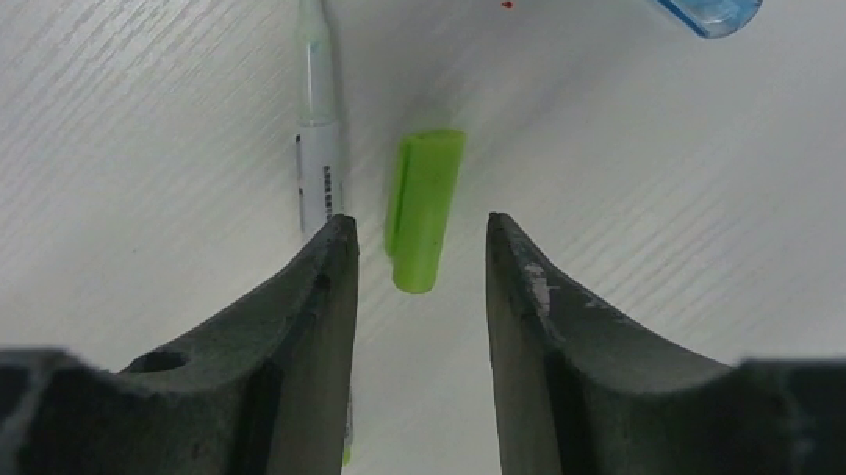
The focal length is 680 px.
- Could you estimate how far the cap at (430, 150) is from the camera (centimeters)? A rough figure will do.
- Roughly 16 cm.
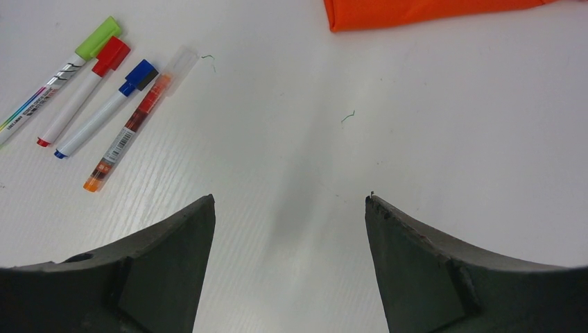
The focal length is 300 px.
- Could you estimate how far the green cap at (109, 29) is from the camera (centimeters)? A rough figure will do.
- Roughly 24 cm.
